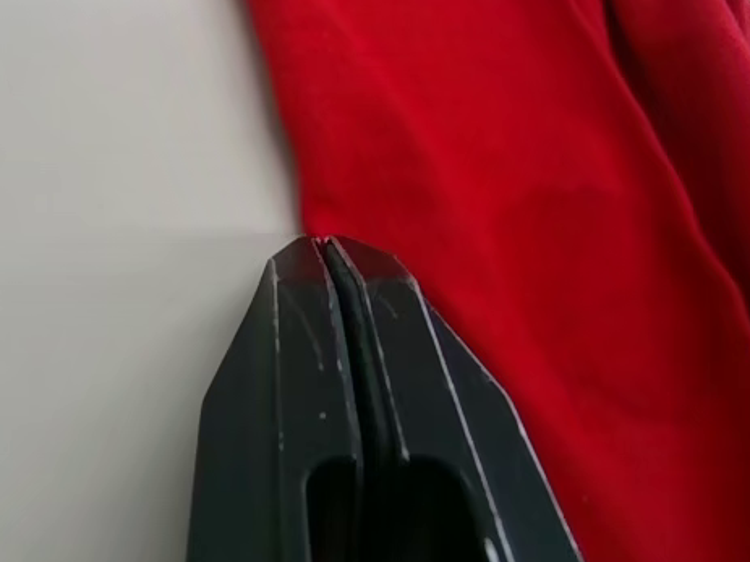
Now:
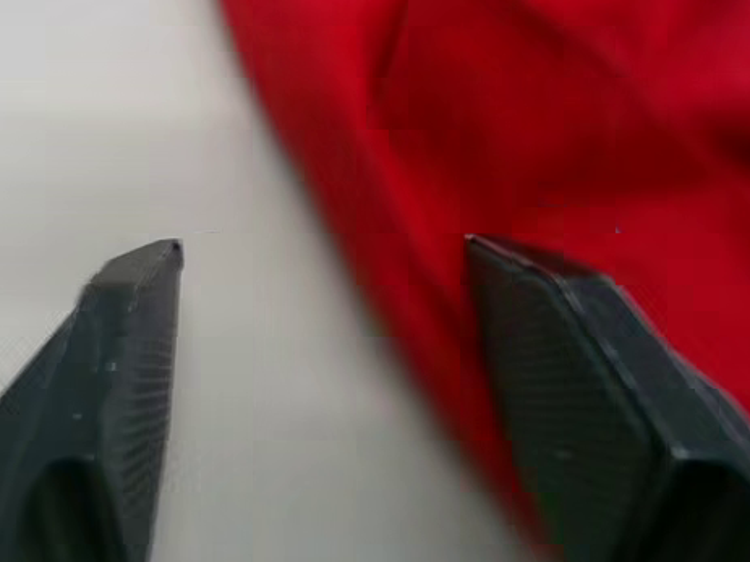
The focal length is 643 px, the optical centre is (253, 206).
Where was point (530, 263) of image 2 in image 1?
on the gripper
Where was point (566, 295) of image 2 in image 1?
on the gripper
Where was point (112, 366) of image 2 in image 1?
on the gripper
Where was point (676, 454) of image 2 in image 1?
on the gripper
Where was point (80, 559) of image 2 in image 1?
on the gripper
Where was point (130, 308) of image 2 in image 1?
on the gripper
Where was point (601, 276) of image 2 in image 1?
on the gripper
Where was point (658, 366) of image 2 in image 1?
on the gripper
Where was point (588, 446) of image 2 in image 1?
on the gripper
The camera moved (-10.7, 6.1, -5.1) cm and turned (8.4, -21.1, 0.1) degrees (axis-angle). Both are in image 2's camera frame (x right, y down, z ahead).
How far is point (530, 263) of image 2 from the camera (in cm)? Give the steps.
In image 1: it moves with the camera, so can't triangulate
Depth by eye ≈ 7.6 cm
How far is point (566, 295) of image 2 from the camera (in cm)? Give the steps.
In image 1: it moves with the camera, so can't triangulate
Depth by eye ≈ 6.9 cm
